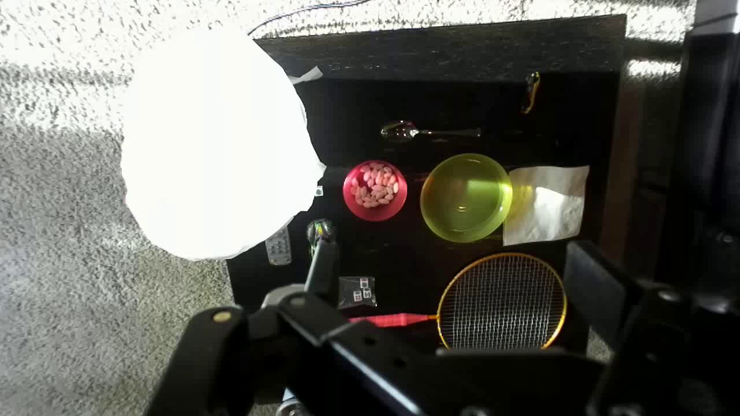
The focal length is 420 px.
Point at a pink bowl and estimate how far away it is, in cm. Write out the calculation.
Position in the image: (381, 212)
Opposite edges: (343, 190), (407, 190)
Span in pixels = 407 − 343 = 64 px
Real span ≈ 12.5 cm
Depth = focal length × real span / span in pixels = 420 × 12.5 / 64 = 82.0 cm
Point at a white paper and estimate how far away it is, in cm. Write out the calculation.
Position in the image: (548, 186)
Opposite edges: (546, 166), (546, 240)
Span in pixels = 240 − 166 = 74 px
Real span ≈ 15.9 cm
Depth = focal length × real span / span in pixels = 420 × 15.9 / 74 = 90.2 cm
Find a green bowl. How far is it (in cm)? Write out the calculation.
Position in the image: (466, 191)
Opposite edges: (420, 198), (511, 198)
Span in pixels = 511 − 420 = 91 px
Real span ≈ 18.6 cm
Depth = focal length × real span / span in pixels = 420 × 18.6 / 91 = 85.8 cm
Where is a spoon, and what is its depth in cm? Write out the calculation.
Position in the image: (399, 130)
Opposite edges: (380, 131), (480, 131)
Span in pixels = 480 − 380 = 100 px
Real span ≈ 19.4 cm
Depth = focal length × real span / span in pixels = 420 × 19.4 / 100 = 81.5 cm
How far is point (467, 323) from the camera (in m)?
0.961
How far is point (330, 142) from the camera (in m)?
0.813
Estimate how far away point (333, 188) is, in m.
0.842
